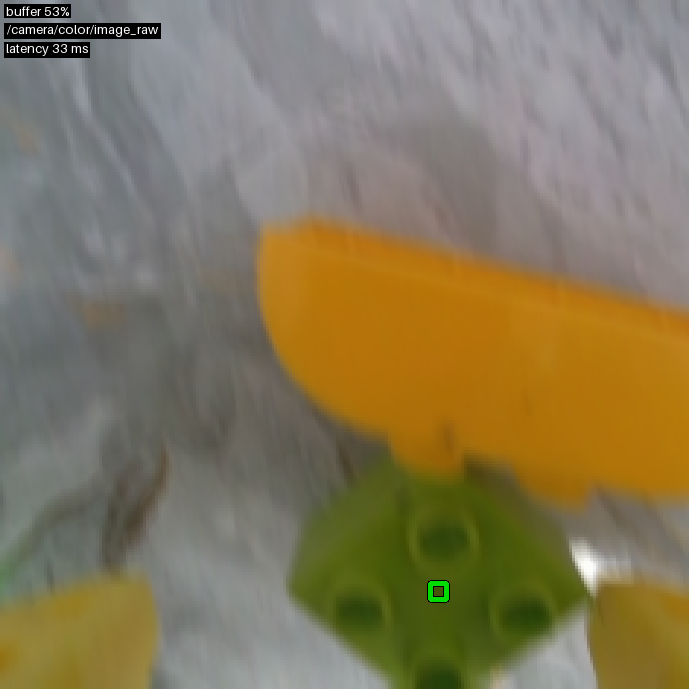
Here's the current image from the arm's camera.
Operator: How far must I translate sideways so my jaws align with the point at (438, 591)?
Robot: Maybe 9 mm right.
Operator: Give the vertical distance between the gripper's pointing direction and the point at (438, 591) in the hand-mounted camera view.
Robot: Jog 8 mm up.
